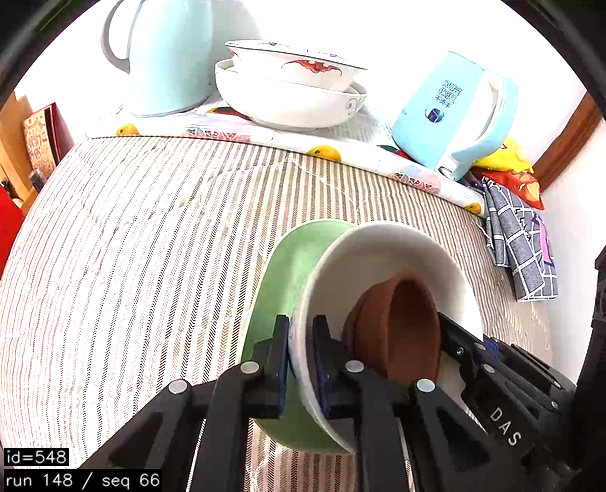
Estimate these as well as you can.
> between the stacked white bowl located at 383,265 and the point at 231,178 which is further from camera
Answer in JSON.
{"estimate": "point at 231,178"}
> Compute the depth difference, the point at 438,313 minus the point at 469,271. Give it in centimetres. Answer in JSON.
{"estimate_cm": -11}
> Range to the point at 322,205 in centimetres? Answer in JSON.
{"estimate_cm": 22}
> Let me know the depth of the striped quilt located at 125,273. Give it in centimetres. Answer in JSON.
{"estimate_cm": 14}
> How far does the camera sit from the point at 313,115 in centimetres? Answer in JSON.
{"estimate_cm": 20}
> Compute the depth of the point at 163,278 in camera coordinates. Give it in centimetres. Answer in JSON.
{"estimate_cm": 15}
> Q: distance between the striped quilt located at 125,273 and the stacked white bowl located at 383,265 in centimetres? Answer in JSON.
{"estimate_cm": 18}
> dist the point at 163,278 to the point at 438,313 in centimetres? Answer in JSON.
{"estimate_cm": 19}
